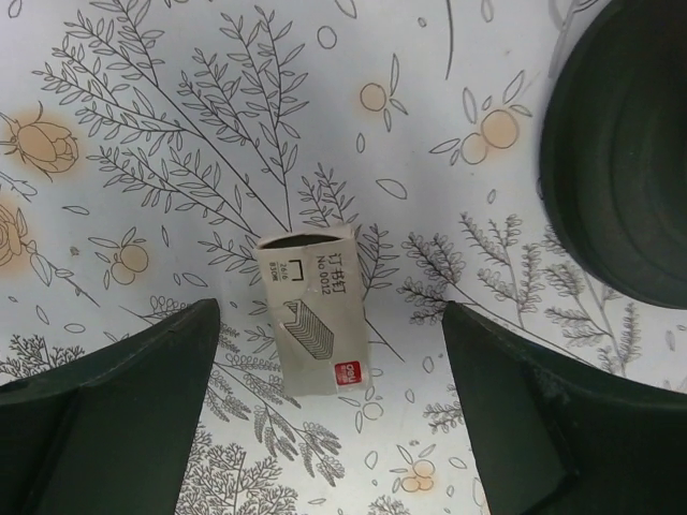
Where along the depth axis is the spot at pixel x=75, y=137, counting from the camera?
134 mm.
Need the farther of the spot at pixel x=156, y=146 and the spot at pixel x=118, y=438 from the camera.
The spot at pixel x=156, y=146.
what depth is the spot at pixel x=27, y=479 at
61 mm.
